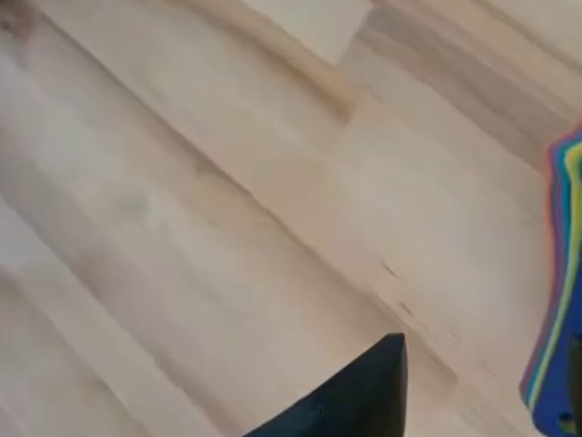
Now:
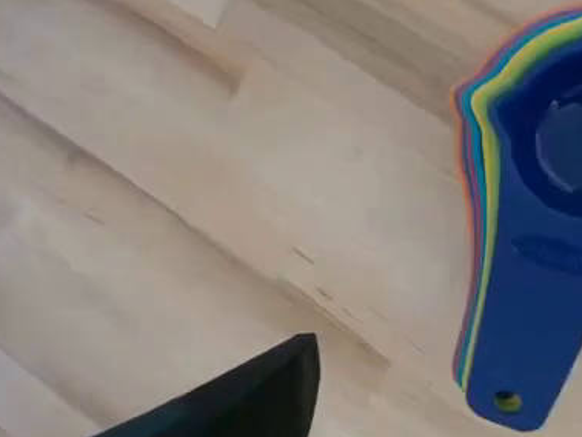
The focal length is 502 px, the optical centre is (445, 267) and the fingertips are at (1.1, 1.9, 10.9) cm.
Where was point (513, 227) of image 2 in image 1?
out of view
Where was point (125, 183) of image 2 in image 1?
[243, 194]
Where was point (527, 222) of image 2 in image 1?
out of view
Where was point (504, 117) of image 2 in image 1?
out of view
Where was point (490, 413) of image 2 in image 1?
[554, 432]
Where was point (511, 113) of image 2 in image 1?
out of view
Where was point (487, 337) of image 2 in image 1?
[556, 364]
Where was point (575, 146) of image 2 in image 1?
out of view
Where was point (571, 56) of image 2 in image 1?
out of view
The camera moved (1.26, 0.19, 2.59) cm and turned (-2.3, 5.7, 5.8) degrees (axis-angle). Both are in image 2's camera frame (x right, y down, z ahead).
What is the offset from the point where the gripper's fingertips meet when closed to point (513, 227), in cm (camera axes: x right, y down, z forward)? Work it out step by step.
In image 1: out of view, so can't triangulate
Depth ≈ 15.4 cm
Right of the camera = (x - centre x) * depth / focal length = (513 - 445) * 15.4 / 502 = 2.1 cm
Down from the camera = (y - centre y) * depth / focal length = (227 - 267) * 15.4 / 502 = -1.2 cm
Offset = (right, down, depth) - fingertips = (2.1, -1.2, 15.4) - (1.1, 1.9, 10.9) = (1.0, -3.1, 4.5) cm
Between the fingers? no
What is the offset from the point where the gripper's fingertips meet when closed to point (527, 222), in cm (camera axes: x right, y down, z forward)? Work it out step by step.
In image 1: out of view, so can't triangulate
Depth ≈ 15.4 cm
Right of the camera = (x - centre x) * depth / focal length = (527 - 445) * 15.4 / 502 = 2.5 cm
Down from the camera = (y - centre y) * depth / focal length = (222 - 267) * 15.4 / 502 = -1.4 cm
Offset = (right, down, depth) - fingertips = (2.5, -1.4, 15.4) - (1.1, 1.9, 10.9) = (1.4, -3.3, 4.5) cm
Between the fingers? no
